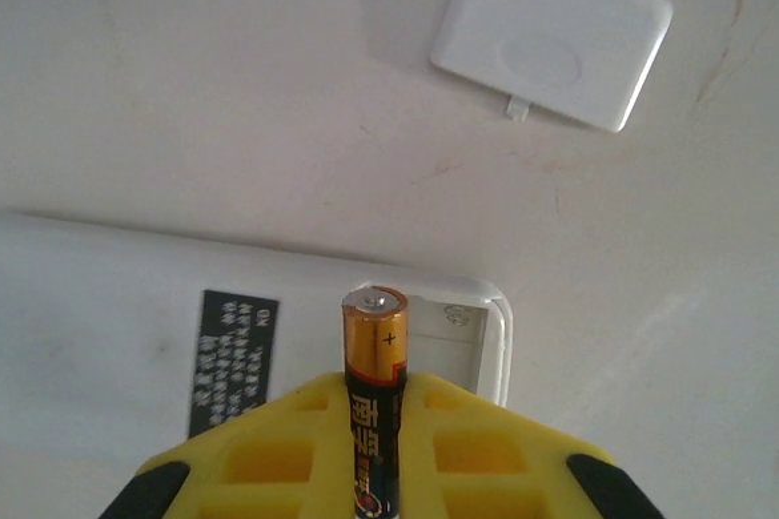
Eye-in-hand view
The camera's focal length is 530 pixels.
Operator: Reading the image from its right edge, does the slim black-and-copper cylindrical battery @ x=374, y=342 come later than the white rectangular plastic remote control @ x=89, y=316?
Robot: No.
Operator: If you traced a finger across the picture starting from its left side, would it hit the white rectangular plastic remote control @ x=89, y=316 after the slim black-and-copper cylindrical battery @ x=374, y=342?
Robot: No.
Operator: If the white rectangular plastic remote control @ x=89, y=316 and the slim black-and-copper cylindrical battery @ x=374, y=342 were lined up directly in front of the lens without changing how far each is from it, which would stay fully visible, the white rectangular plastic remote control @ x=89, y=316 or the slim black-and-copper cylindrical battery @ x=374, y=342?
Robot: The slim black-and-copper cylindrical battery.
